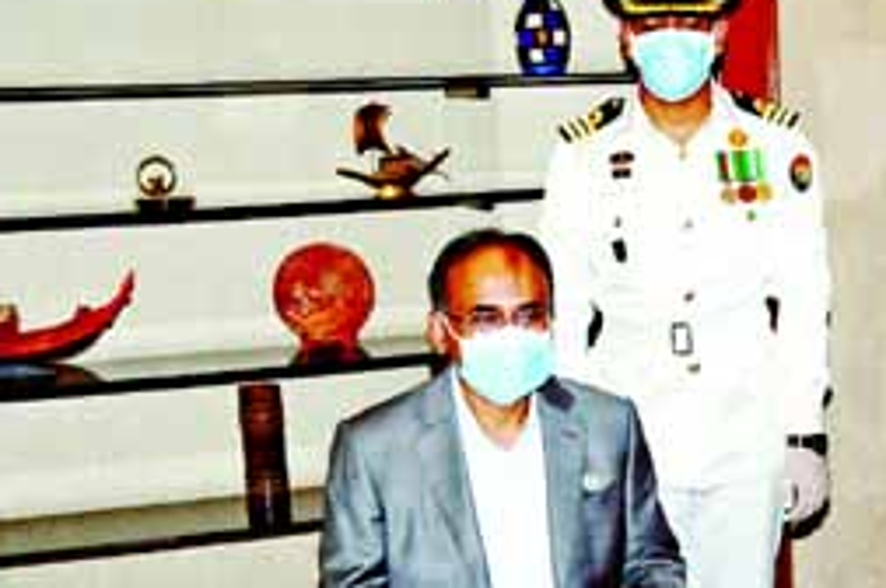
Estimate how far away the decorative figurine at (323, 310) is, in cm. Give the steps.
Edge pixels: (321, 241), (321, 363)
Real size ~ 27.4 cm
Size in pixels = 363 - 241 = 122 px
Focal length ~ 1760 px
Depth = focal length * real size / size in pixels = 1760 * 27.4 / 122 = 395.3 cm
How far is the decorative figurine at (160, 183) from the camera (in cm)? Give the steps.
Edge pixels: (134, 201), (196, 201)
Real size ~ 13.6 cm
Size in pixels = 196 - 134 = 62 px
Depth = focal length * real size / size in pixels = 1760 * 13.6 / 62 = 386.1 cm
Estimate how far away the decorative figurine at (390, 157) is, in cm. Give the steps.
Edge pixels: (354, 111), (439, 171)
Real size ~ 23.6 cm
Size in pixels = sqrt((439 - 354)**2 + (171 - 111)**2) = 104 px
Depth = focal length * real size / size in pixels = 1760 * 23.6 / 104 = 399.4 cm
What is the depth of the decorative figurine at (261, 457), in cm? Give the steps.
Edge pixels: (259, 382), (270, 533)
Real size ~ 34.0 cm
Size in pixels = sqrt((270 - 259)**2 + (533 - 382)**2) = 151 px
Depth = focal length * real size / size in pixels = 1760 * 34.0 / 151 = 396.3 cm
